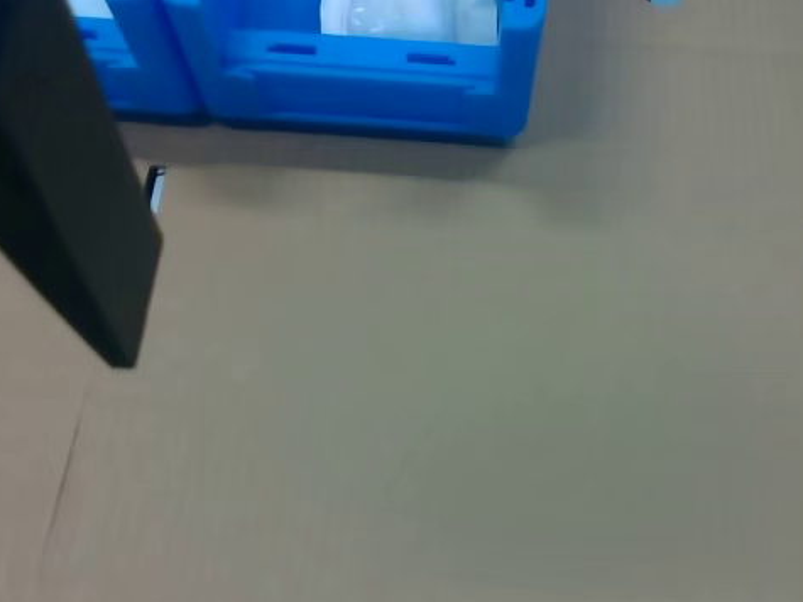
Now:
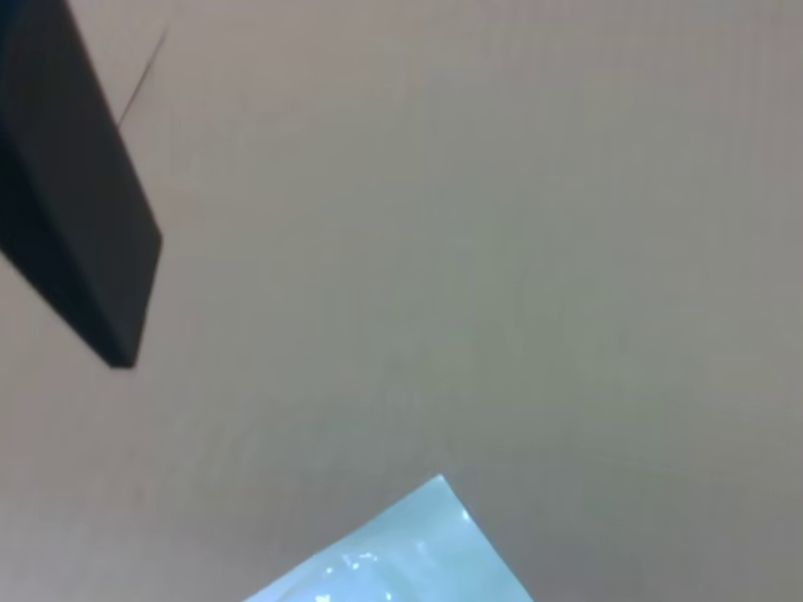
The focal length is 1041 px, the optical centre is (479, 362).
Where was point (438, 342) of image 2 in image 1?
out of view
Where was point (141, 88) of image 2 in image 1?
[59, 494]
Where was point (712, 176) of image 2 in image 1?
[517, 499]
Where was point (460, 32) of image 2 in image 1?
[311, 391]
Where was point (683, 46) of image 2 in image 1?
[490, 373]
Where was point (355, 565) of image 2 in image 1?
out of view
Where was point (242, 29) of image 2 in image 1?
[135, 420]
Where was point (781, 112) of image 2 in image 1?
[569, 427]
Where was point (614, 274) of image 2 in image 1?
out of view
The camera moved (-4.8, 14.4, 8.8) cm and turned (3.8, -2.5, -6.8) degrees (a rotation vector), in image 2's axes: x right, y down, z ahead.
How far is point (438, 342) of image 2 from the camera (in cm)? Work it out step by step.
Same point in image 1: out of view, so can't triangulate
Depth ≈ 28.5 cm
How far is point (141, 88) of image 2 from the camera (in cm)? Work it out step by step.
Same point in image 1: (59, 494)
Lens distortion: small
With the camera's turn undone = (59, 494) rotated by (-3.8, 2.5, 6.8) degrees = (91, 514)
Disparity in y = 514 - 88 = 426 px
Pixels from centre = 514 - 362 = 152 px
Depth = (focal length × move down - pixels from centre × move ahead) / disparity = (1041 × 14.4 - 152 × 8.8) / 426 = (14990.4 - 1337.6) / 426 = 13652.8 / 426 = 32.0 cm
